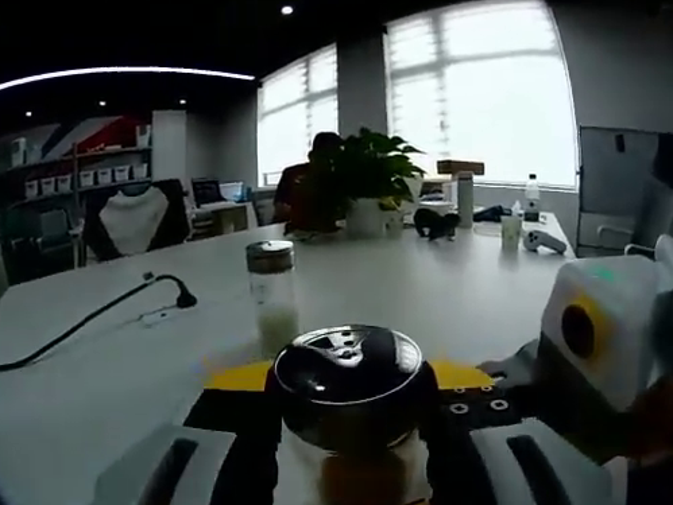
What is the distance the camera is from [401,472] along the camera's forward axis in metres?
0.150

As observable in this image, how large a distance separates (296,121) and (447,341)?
3.713 m

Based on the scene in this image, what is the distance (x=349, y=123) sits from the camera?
2.819 meters

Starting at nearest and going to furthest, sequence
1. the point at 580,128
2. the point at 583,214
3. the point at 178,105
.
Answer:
the point at 580,128 < the point at 583,214 < the point at 178,105

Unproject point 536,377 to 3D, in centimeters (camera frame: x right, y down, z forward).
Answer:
(10.5, 6.9, 11.3)

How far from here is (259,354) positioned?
308 millimetres

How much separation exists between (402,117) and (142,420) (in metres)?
2.822

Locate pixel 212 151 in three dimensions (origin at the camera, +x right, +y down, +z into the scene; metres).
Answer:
(-2.405, -1.901, 4.840)

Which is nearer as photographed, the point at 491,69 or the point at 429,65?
the point at 491,69

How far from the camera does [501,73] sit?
171.8cm

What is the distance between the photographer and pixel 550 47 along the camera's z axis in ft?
4.337

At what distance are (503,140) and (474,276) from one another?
6.564ft

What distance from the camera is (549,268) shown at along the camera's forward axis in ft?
1.660

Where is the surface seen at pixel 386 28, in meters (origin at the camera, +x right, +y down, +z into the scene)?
(0.488, -2.344, 2.271)

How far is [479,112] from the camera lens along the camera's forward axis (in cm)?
196.1

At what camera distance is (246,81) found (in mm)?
3986

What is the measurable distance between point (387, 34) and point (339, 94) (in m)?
0.894

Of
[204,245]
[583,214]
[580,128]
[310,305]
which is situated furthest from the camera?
[583,214]

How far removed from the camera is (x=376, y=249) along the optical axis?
0.765 metres

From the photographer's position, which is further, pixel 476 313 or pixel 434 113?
pixel 434 113

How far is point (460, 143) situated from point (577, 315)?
2.483 meters

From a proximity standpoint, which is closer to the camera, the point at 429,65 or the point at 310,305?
the point at 310,305

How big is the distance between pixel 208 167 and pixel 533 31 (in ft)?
17.500
